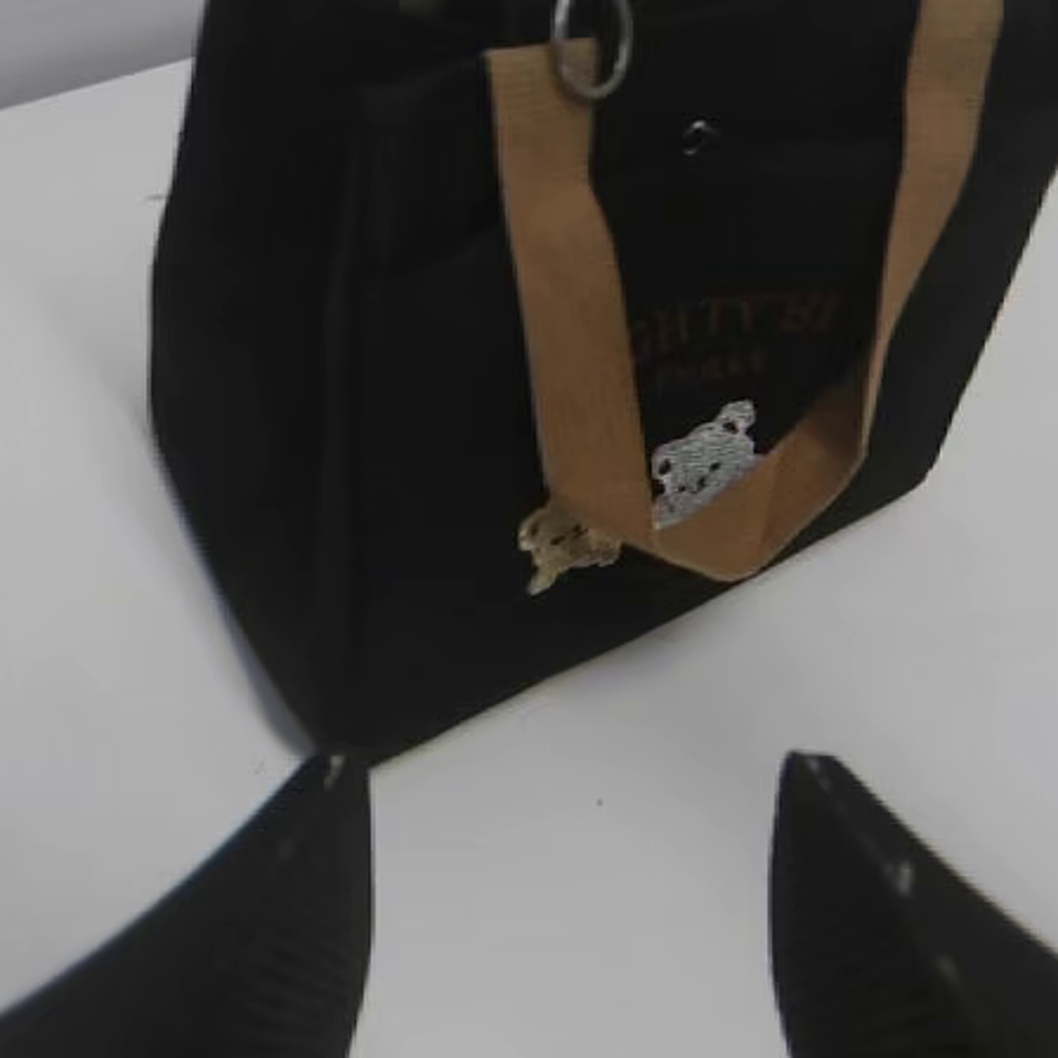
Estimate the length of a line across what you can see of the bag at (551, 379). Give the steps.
True span ≈ 26.3 cm
Endpoints: (152, 379), (967, 379)
Span in the image = 967 − 152 = 815 px
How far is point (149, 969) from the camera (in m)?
0.079
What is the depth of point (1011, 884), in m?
0.347
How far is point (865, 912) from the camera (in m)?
0.089
